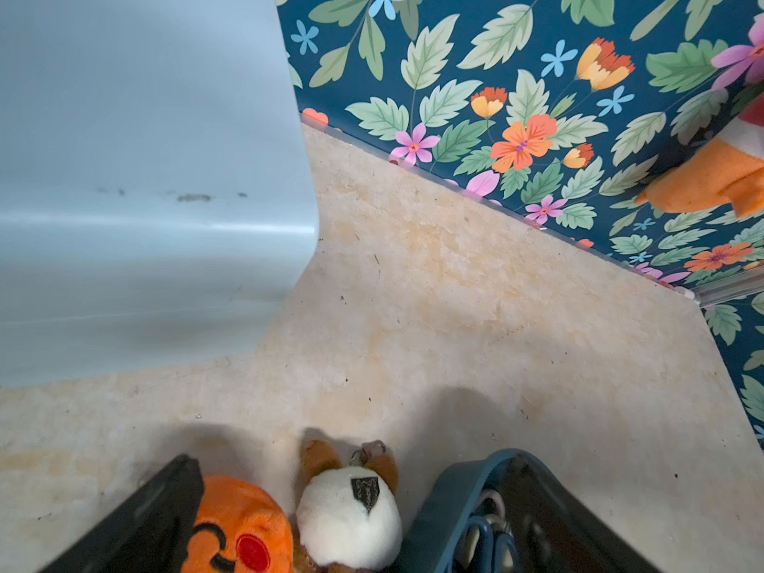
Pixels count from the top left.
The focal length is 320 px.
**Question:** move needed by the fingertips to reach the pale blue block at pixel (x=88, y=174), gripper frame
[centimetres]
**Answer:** 7.1 cm left, 7.5 cm up, 2.6 cm forward

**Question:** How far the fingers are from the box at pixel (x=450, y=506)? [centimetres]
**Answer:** roughly 16.2 cm

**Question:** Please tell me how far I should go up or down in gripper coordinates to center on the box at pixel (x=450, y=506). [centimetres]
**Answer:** 13.3 cm down

